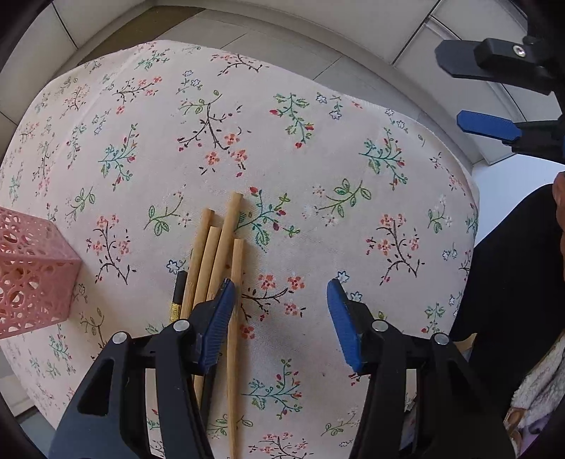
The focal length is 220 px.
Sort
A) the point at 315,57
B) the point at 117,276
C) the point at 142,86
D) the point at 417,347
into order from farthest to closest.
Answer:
the point at 315,57, the point at 142,86, the point at 117,276, the point at 417,347

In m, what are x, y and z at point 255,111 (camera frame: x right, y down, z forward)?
(-0.021, -0.092, 0.150)

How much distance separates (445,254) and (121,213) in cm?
26.9

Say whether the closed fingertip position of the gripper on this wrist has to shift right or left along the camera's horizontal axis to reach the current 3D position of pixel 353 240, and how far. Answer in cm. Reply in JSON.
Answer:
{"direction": "right", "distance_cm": 5.0}

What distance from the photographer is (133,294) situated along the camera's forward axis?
0.12m

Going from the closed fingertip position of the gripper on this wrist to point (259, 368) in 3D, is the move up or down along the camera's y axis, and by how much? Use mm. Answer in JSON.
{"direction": "down", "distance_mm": 60}

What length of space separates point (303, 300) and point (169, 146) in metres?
0.15

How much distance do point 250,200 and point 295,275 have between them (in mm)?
57

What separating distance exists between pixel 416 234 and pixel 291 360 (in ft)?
0.44

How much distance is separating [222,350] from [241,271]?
58 mm

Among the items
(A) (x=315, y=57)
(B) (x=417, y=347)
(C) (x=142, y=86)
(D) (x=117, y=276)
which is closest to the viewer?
(B) (x=417, y=347)

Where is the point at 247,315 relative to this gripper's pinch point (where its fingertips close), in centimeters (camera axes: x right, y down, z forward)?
(-2.2, 2.0, 0.1)

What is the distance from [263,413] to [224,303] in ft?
0.36

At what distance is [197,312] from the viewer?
84mm

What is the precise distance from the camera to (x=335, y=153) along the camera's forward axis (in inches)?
6.02

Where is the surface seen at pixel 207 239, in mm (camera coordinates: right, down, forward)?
(-48, 5, 132)

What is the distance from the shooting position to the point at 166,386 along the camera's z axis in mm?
44

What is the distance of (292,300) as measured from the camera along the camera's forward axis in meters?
0.14

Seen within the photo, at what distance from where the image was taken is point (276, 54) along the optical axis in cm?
47.0

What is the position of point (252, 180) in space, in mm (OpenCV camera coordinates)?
(-20, -34, 143)

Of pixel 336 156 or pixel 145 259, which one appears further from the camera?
pixel 336 156

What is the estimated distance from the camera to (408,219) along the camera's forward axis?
154mm

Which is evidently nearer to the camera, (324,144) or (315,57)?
(324,144)

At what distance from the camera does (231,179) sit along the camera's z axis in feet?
0.47

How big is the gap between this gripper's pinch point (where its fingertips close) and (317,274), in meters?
0.03

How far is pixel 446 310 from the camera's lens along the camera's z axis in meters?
0.15

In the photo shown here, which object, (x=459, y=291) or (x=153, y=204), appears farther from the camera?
(x=459, y=291)
